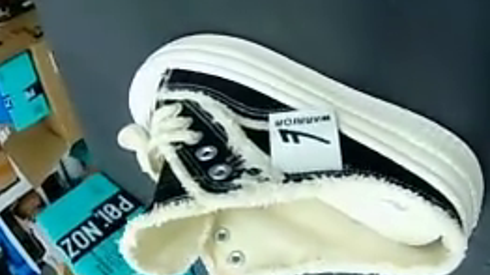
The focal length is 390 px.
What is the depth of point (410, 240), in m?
0.190
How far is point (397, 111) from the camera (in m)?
0.193
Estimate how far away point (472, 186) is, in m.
0.167
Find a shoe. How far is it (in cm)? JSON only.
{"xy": [245, 201], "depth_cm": 17.9}
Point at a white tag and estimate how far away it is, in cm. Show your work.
Position in the image: (303, 137)
Edge pixels: (270, 142), (339, 142)
Size in the image = 339 − 270 = 69 px
Actual size ≈ 3.5 cm
Distance from the camera = focal length × actual size / size in the image = 390 × 3.5 / 69 = 19.8 cm
